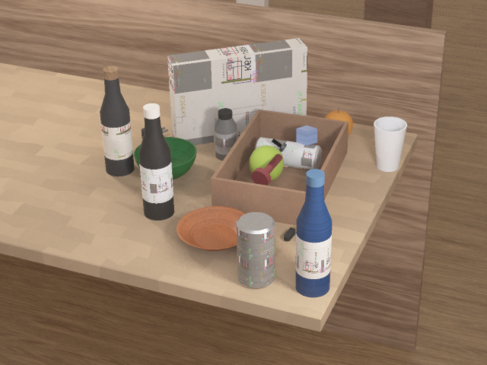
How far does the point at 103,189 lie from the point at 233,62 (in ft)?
1.259

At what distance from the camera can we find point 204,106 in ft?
6.927

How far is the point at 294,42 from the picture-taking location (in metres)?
2.132

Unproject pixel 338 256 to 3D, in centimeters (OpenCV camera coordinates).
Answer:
(17.4, 13.5, 179.5)

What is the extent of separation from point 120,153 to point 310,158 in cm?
38.8

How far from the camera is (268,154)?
1972mm

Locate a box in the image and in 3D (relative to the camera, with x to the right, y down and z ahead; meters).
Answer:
(235, 85), at (-0.017, -0.207, 2.107)

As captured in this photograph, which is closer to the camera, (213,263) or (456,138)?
(213,263)

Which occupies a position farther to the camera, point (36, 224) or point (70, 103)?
point (70, 103)

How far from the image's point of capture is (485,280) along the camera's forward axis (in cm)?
296.9

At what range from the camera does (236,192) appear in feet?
6.195

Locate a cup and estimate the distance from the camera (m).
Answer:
(389, 142), 2.001 m

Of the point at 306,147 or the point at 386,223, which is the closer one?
the point at 306,147

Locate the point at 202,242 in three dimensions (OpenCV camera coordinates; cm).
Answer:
(-7.7, 11.1, 183.4)

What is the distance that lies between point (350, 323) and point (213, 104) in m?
0.911

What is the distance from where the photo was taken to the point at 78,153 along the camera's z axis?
84.03 inches

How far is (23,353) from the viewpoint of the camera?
272.3 cm

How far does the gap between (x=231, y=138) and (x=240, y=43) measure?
432 mm

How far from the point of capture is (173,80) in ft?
6.758
